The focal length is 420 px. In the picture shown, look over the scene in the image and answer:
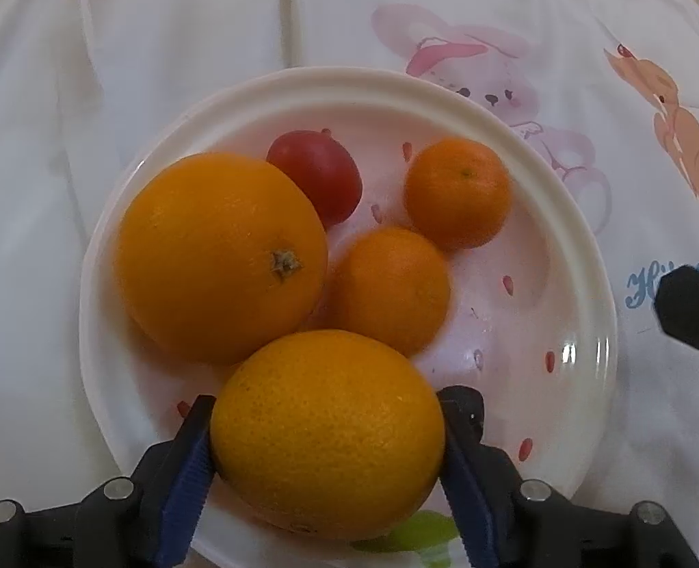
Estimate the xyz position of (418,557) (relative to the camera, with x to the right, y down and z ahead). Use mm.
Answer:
(24, 88, 115)

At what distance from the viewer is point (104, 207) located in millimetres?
135

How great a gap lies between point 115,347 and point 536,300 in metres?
0.163

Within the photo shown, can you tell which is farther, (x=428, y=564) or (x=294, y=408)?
(x=428, y=564)

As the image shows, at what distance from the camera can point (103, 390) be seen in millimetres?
108

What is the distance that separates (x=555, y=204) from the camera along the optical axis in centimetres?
16.7

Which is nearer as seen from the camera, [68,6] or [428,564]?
[428,564]

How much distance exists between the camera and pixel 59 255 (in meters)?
0.127

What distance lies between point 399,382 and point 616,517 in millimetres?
60

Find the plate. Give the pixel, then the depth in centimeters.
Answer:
[583, 272], 16.1 centimeters

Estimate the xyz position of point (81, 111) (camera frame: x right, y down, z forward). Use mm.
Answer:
(-114, -76, 144)

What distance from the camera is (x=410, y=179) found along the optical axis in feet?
0.517

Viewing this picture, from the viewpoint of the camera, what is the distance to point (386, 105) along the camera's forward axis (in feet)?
0.549

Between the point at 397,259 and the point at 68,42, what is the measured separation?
194 millimetres

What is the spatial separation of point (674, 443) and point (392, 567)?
0.154m

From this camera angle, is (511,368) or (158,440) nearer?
(158,440)

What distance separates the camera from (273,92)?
152 mm

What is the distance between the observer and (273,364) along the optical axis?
0.095 metres

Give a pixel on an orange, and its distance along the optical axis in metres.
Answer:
[327,433], 0.084 metres
